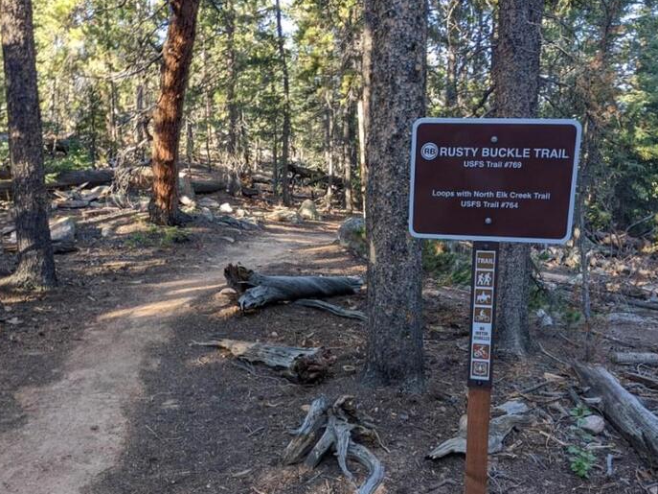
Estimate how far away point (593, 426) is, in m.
4.941
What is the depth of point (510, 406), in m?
5.137
